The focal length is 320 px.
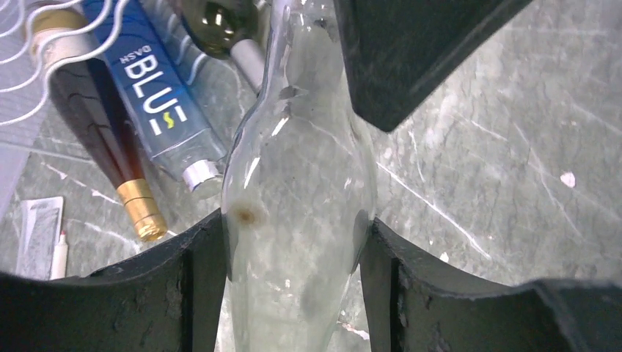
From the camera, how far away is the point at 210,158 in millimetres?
286

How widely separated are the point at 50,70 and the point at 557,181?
49.5 centimetres

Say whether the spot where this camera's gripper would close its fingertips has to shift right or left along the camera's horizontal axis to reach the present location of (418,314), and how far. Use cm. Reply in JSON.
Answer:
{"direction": "right", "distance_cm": 2.8}

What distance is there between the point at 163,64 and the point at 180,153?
3.84 inches

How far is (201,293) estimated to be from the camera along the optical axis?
0.098m

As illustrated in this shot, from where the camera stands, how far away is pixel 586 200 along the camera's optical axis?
22.5cm

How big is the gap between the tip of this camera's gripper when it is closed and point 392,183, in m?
0.148

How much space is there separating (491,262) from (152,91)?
0.324 metres

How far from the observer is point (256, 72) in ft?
0.927

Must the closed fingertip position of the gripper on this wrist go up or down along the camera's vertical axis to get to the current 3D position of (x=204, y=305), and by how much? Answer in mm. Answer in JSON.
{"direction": "down", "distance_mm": 23}

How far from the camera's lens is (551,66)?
24.7 cm

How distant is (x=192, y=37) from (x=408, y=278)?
0.320 m

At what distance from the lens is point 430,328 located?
0.059 metres

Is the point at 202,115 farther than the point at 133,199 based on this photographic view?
No

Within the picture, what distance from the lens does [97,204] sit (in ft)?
1.300

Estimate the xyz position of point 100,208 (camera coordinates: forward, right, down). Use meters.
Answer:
(0.393, -0.262, 0.038)

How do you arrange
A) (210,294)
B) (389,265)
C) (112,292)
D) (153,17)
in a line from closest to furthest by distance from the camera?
1. (112,292)
2. (389,265)
3. (210,294)
4. (153,17)

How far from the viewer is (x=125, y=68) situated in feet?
1.005

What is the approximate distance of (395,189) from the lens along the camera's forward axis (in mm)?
273

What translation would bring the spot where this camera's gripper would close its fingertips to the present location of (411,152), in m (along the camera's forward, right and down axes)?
(0.124, 0.094, -0.039)

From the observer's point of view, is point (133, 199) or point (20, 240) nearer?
point (133, 199)

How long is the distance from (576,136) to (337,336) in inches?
9.62

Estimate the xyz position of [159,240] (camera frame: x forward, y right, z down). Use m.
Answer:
(0.351, -0.168, 0.069)

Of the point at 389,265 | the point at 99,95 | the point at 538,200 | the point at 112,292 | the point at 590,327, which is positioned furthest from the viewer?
the point at 99,95

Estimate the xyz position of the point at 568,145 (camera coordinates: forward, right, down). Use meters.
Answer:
(0.234, 0.194, -0.024)

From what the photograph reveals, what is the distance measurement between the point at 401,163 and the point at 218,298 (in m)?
0.204
